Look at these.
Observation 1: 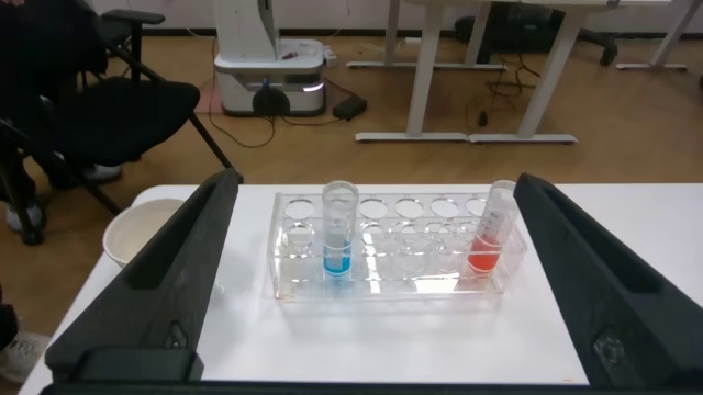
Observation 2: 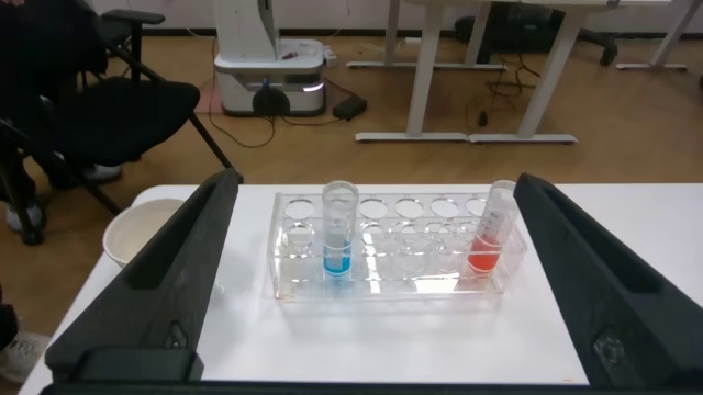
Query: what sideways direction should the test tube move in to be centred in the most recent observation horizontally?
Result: Left
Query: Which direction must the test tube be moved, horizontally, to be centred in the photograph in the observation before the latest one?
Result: Left
